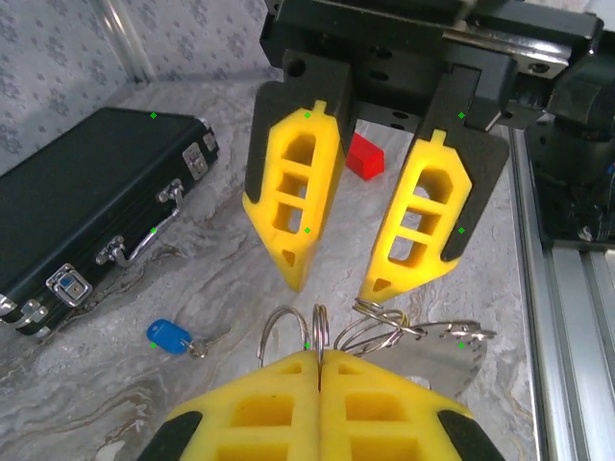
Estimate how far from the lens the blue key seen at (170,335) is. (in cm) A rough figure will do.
approx. 33 centimetres
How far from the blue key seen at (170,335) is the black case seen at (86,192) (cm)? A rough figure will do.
approx. 19 centimetres
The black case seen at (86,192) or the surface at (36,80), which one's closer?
the black case seen at (86,192)
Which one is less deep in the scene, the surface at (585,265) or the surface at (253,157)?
the surface at (253,157)
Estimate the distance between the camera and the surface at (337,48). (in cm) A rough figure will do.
approx. 11 centimetres
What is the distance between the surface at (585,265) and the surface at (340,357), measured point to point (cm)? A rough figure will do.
approx. 34 centimetres
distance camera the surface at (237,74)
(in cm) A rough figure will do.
approx. 77 centimetres
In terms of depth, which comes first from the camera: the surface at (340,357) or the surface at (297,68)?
the surface at (340,357)
